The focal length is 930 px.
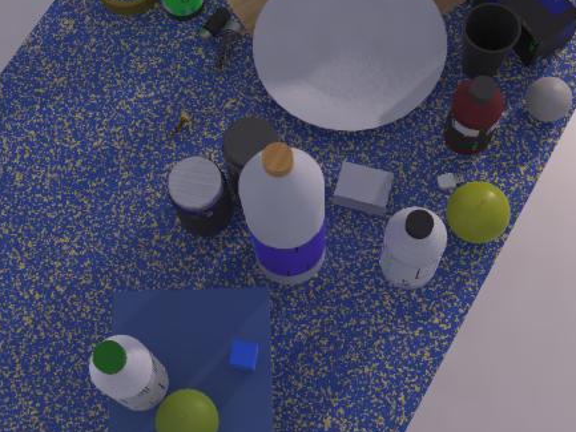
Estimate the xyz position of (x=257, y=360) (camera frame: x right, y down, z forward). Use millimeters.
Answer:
(-34, 158, 1018)

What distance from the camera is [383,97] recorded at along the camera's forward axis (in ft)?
4.003

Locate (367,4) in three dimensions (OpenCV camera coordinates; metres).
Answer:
(0.109, -0.290, 1.270)

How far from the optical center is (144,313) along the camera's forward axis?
104.0 cm

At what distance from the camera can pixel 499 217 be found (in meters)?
1.106

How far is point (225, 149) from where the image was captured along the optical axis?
41.92 inches

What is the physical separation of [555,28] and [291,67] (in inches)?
13.28

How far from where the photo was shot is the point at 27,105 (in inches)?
49.12

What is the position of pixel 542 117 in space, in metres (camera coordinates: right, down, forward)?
(0.318, -0.124, 1.179)

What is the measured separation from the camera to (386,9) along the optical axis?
126.5 centimetres

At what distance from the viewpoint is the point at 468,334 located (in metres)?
1.768

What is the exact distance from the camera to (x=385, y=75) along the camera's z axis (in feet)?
4.052

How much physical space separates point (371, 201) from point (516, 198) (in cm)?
18.5

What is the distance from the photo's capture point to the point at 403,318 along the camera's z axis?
113.5 cm
